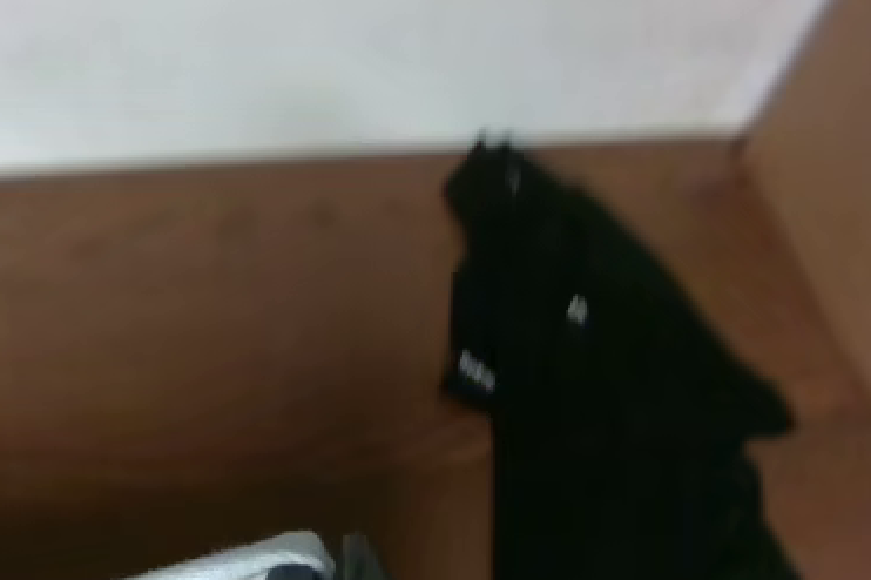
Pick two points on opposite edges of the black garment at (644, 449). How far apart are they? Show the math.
Actual size ≈ 25.6 cm
Opposite edges: (495, 477), (791, 422)
Apparent size = √((791 − 495)² + (477 − 422)²) = 301 px
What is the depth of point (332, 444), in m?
0.615
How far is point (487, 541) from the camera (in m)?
0.576
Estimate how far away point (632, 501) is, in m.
0.585
